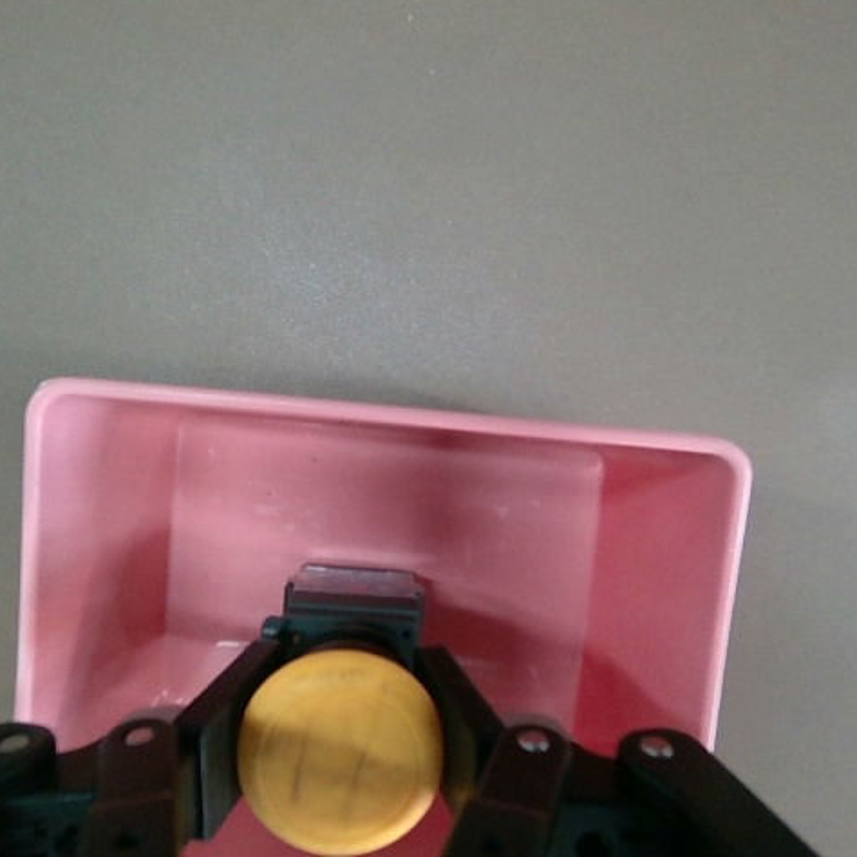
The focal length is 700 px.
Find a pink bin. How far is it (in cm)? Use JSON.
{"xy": [574, 550], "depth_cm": 21.2}
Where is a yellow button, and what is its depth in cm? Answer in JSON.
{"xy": [342, 743], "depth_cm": 12.7}
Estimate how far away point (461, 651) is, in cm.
21.4
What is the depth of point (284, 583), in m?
0.21
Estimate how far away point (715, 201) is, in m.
0.20
